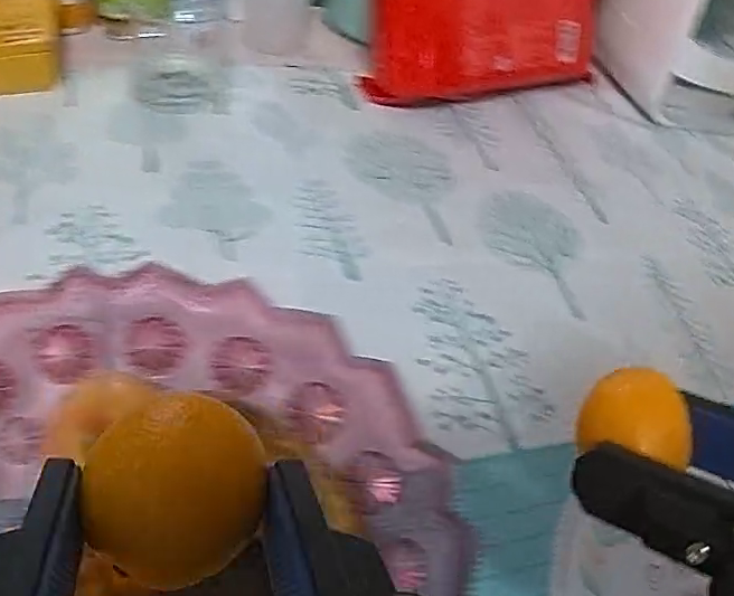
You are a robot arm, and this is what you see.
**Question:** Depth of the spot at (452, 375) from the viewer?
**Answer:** approx. 41.5 cm

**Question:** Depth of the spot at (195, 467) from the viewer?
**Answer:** approx. 10.5 cm

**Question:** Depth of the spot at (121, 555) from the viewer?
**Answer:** approx. 10.1 cm

